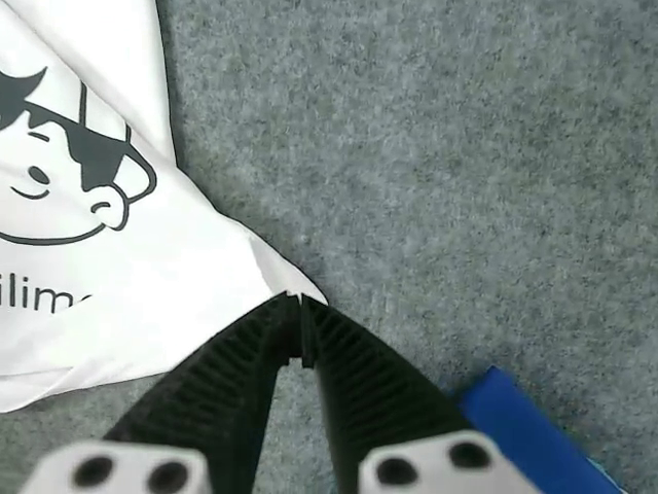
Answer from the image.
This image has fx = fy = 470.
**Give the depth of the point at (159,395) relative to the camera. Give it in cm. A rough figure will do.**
Approximately 9 cm

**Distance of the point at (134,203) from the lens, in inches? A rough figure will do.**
Approximately 9 in

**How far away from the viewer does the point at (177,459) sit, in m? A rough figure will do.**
Approximately 0.07 m

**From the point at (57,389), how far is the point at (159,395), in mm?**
Approximately 205 mm

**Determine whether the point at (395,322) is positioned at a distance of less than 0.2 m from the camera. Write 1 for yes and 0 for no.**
0

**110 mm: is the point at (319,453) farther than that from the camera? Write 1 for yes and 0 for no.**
1

